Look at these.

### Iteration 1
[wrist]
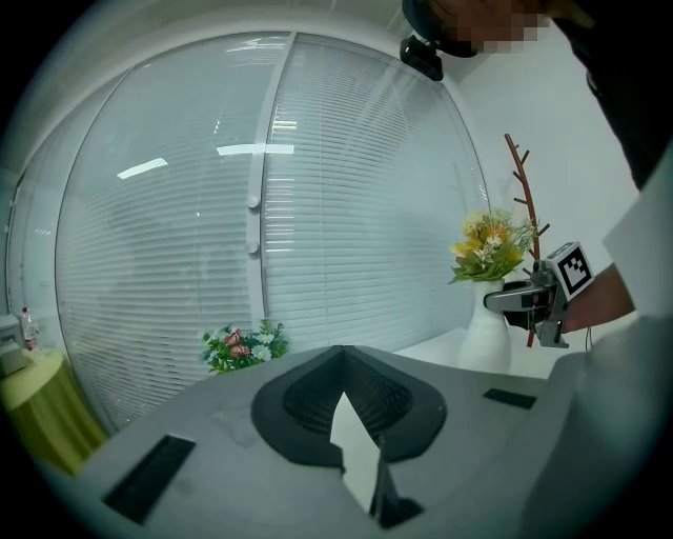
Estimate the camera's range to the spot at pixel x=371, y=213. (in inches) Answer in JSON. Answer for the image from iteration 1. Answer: {"answer_in": 17.1}
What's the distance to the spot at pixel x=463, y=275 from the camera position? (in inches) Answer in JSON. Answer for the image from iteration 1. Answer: {"answer_in": 9.4}

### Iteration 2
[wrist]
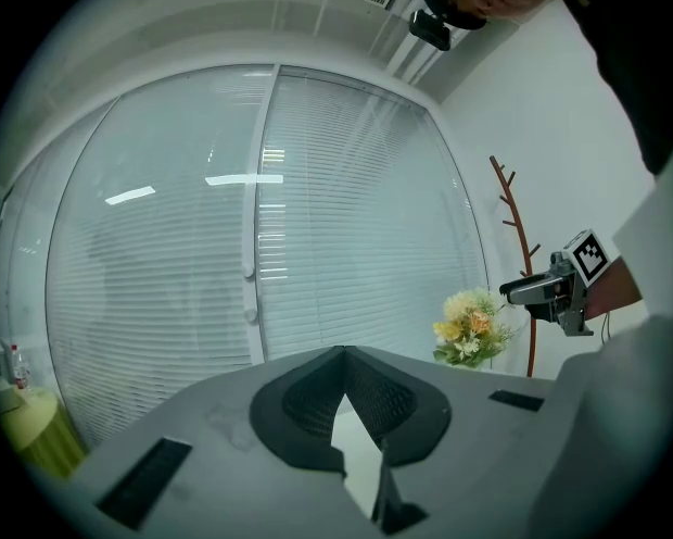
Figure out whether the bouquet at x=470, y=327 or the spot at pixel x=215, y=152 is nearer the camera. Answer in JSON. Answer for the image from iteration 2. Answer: {"answer": "bouquet at x=470, y=327"}
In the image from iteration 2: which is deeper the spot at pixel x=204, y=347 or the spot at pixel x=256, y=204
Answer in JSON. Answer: {"answer": "spot at pixel x=256, y=204"}
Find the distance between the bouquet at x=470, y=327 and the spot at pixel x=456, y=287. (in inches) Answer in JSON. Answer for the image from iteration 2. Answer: {"answer_in": 21.3}
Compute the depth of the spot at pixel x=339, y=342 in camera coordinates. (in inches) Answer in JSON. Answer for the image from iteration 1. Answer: {"answer_in": 16.0}
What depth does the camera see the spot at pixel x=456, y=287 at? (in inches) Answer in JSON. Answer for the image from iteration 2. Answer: {"answer_in": 23.7}
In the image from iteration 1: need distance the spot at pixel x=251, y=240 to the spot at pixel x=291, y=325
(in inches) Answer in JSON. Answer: {"answer_in": 9.0}
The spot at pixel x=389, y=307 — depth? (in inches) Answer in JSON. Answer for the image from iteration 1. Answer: {"answer_in": 17.9}
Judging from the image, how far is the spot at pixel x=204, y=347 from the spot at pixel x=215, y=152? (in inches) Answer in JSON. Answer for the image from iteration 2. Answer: {"answer_in": 22.1}
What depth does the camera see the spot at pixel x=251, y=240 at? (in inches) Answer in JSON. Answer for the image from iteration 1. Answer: {"answer_in": 13.4}
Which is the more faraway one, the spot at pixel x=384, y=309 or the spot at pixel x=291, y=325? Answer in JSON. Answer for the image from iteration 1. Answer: {"answer": "spot at pixel x=384, y=309"}
